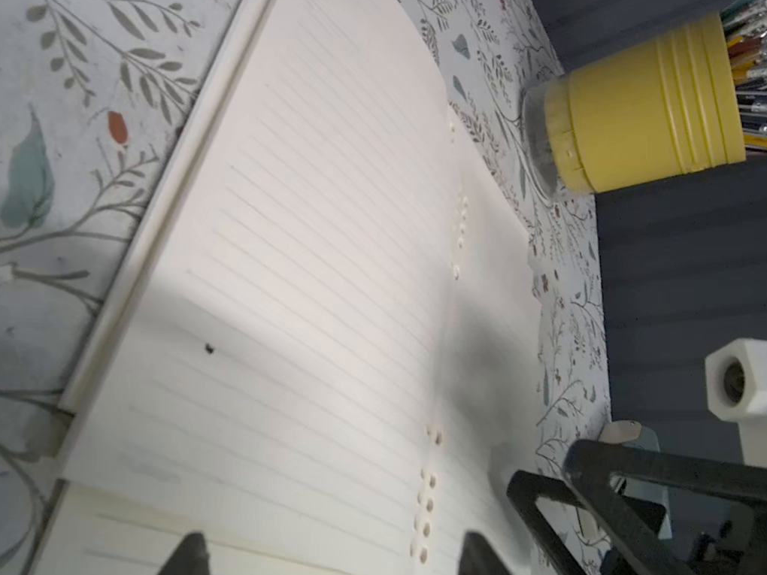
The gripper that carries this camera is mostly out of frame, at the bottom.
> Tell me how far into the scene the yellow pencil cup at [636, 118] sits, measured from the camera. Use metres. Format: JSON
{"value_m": 0.411}
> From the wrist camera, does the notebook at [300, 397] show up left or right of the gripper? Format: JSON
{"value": "left"}
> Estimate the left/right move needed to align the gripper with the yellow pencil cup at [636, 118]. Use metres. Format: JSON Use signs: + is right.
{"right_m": 0.247}
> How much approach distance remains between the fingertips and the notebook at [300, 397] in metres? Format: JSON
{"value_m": 0.080}
